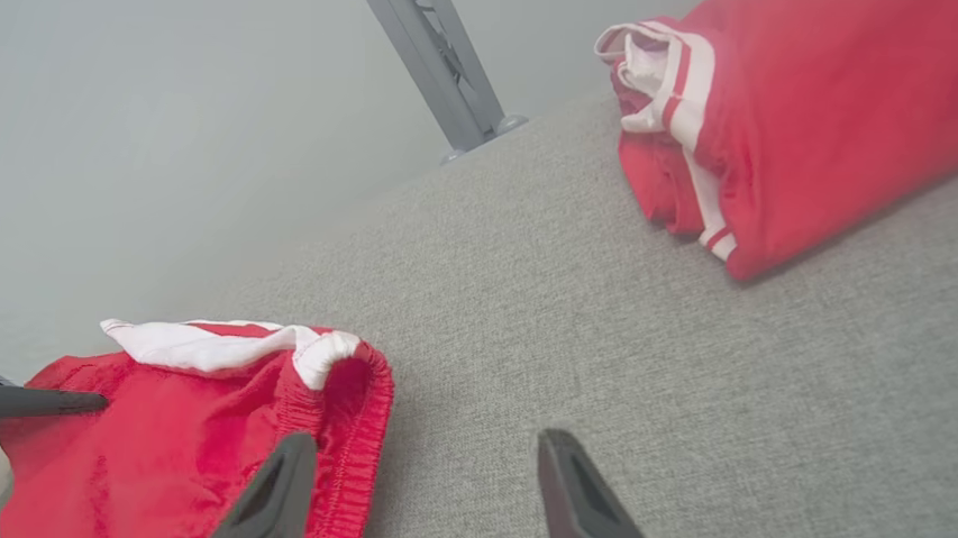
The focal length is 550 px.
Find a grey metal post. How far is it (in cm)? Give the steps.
Position in the image: (430, 44)
Opposite edges: (397, 55), (461, 19)
Apparent span = sqrt((461 - 397)^2 + (55 - 19)^2) = 73 px
Physical span ≈ 6.9 cm
Distance from the camera = focal length * physical span / apparent span = 550 * 6.9 / 73 = 52.0 cm
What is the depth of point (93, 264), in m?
0.775
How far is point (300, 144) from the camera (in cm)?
62.2
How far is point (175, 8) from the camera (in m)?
0.527
